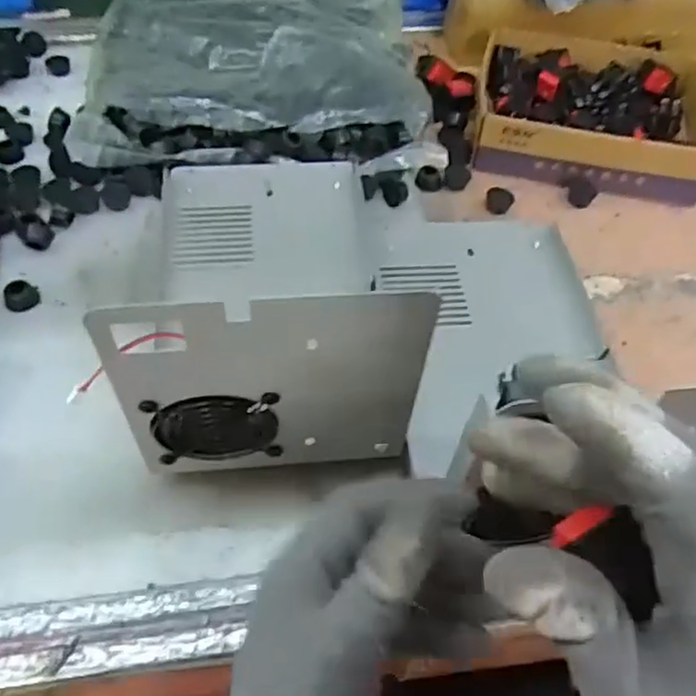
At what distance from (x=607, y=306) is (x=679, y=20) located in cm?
41.2

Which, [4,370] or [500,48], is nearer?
[4,370]

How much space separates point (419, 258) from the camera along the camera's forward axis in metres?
0.527

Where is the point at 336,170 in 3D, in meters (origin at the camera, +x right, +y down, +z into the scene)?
(-0.010, -0.149, 0.572)

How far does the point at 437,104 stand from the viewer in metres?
0.647

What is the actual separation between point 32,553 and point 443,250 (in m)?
0.351

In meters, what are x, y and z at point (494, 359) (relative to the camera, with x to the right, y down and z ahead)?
(0.103, 0.008, 0.481)

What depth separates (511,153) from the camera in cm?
59.6

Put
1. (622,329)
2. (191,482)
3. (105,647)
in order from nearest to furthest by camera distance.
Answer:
1. (105,647)
2. (191,482)
3. (622,329)

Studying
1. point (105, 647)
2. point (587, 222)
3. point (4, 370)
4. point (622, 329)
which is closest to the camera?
point (105, 647)

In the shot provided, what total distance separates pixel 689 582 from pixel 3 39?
0.732 meters

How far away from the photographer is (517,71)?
0.662m

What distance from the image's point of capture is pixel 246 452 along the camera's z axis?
1.288 feet

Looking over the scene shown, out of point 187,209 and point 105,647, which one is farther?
point 187,209

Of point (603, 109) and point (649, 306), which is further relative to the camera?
point (603, 109)

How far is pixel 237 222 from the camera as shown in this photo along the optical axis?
0.531 meters

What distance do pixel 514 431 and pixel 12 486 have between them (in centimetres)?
32.3

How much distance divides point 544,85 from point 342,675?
21.89 inches

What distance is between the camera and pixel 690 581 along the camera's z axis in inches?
7.03

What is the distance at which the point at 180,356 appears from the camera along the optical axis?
13.38 inches

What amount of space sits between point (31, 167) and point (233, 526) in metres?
0.371

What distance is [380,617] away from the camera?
0.246 metres

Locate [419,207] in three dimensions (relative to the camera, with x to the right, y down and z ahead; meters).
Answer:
(0.061, -0.120, 0.583)
